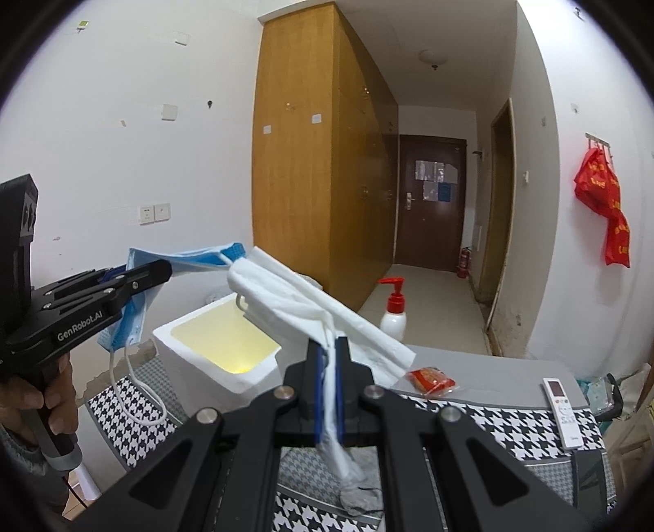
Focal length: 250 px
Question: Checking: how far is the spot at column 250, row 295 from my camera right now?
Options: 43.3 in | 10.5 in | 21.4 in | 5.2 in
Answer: 5.2 in

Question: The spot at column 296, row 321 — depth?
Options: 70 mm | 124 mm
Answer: 124 mm

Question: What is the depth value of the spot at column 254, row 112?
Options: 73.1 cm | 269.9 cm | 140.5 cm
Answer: 140.5 cm

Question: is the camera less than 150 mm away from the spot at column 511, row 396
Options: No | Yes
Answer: No

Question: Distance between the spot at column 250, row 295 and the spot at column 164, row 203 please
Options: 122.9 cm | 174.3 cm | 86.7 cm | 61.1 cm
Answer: 122.9 cm

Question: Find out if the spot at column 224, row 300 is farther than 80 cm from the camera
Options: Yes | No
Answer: No

